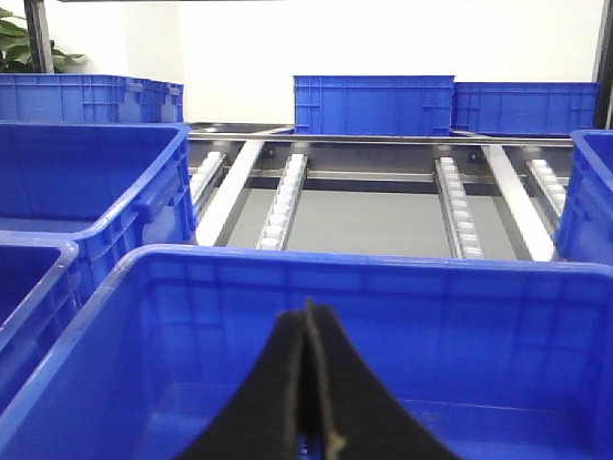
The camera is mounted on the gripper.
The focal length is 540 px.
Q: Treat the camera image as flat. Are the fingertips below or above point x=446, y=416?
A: In the camera image, the fingertips are above point x=446, y=416.
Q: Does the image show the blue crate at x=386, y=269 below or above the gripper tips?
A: The blue crate at x=386, y=269 appears above the gripper tips in the image.
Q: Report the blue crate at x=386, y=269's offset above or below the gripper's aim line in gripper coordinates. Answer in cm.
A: It's 15.0 cm down.
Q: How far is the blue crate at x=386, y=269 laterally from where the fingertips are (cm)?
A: Close to 7.3 cm right.
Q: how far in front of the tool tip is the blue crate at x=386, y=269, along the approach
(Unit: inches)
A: Approximately 12.6 in.
